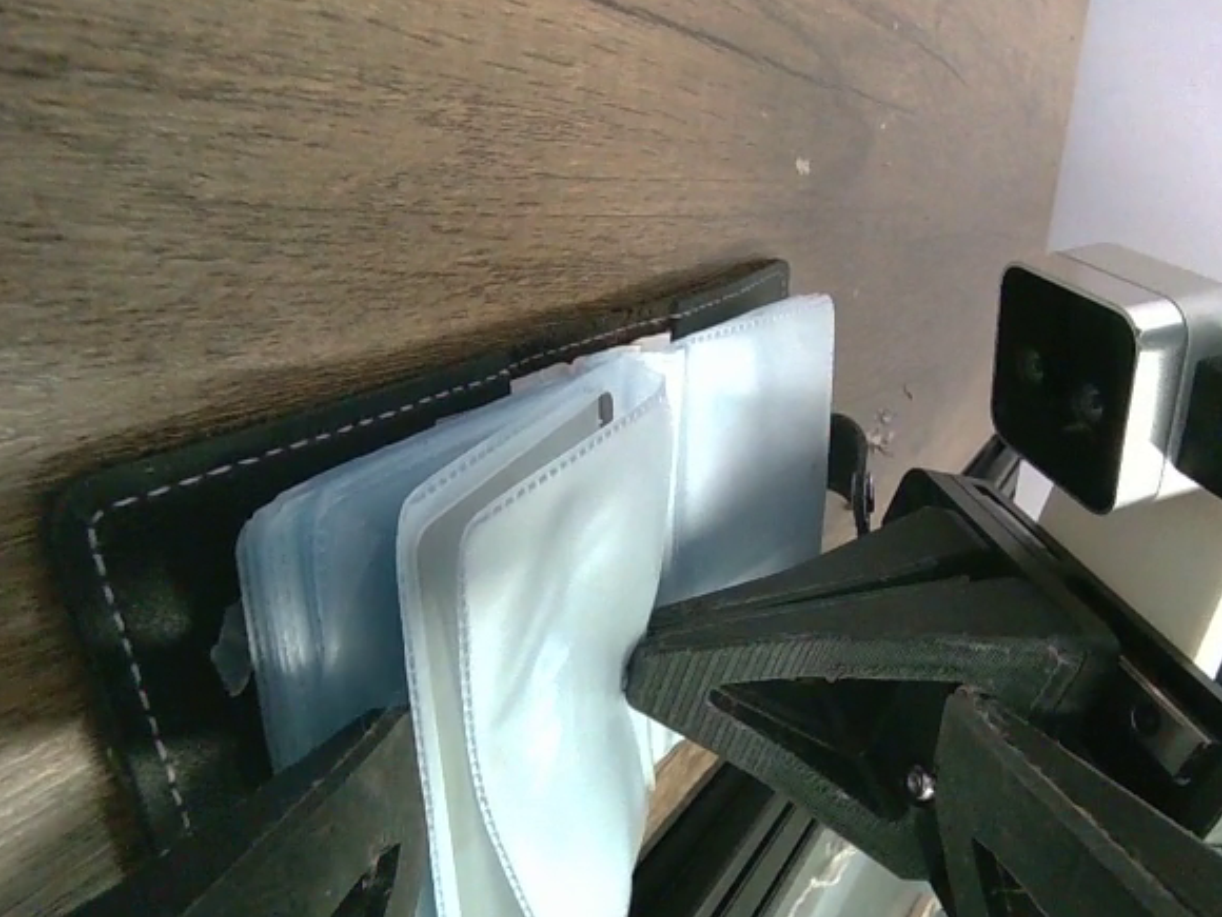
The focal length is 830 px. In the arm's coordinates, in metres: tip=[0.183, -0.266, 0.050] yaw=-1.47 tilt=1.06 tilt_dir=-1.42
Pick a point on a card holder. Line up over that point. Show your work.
Card holder: pixel (144, 530)
Going straight down, the gripper lands at: (515, 687)
Offset right in the picture ≈ -0.031 m
Offset up in the picture ≈ 0.032 m
Picture right, in the arm's axes = (cos(yaw), sin(yaw)) = (cos(-1.47), sin(-1.47)) = (0.101, -0.995)
Picture up, in the arm's axes = (-sin(yaw), cos(yaw)) = (0.995, 0.101)
Move = offset right · picture right + offset up · picture up = -0.031 · (0.101, -0.995) + 0.032 · (0.995, 0.101) = (0.029, 0.034) m
New position = tip + move = (0.183, -0.266) + (0.029, 0.034) = (0.212, -0.232) m
Length of the move = √(0.029² + 0.034²) = 0.045 m
Already lined up (within 0.02 m)? 0.045 ≥ 0.02, so no
